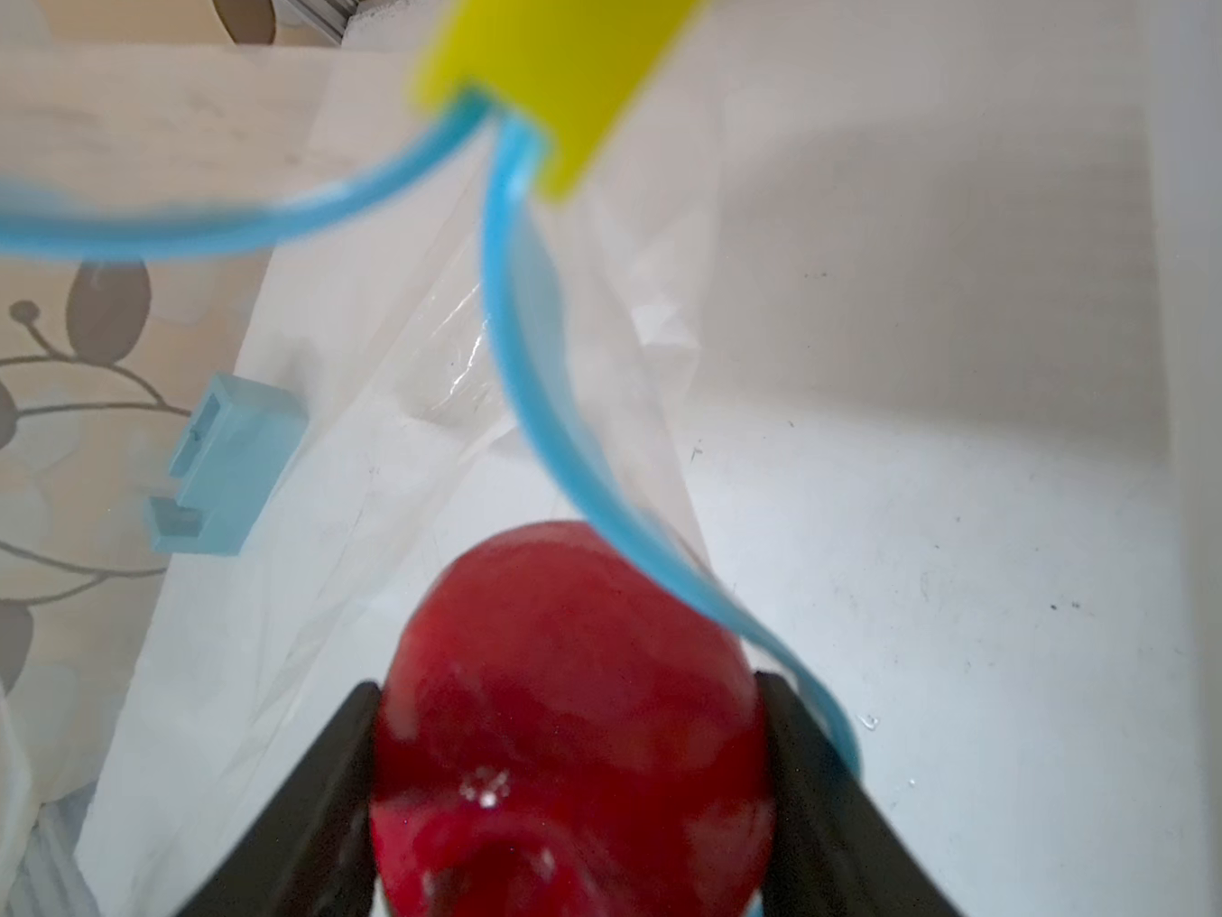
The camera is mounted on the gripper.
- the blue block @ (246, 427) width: 0.07 metres
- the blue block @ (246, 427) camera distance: 0.41 metres
